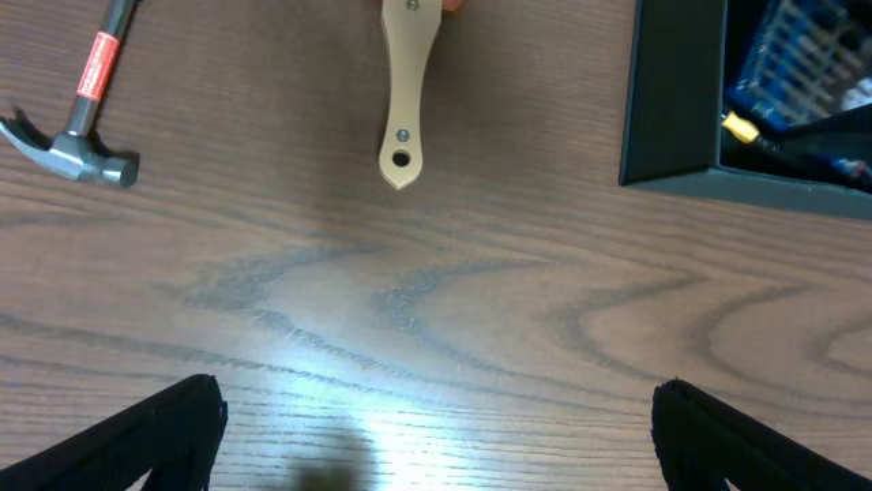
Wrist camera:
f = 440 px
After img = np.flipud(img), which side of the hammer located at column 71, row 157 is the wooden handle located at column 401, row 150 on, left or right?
right
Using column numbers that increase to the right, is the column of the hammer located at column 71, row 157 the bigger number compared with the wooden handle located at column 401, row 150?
no
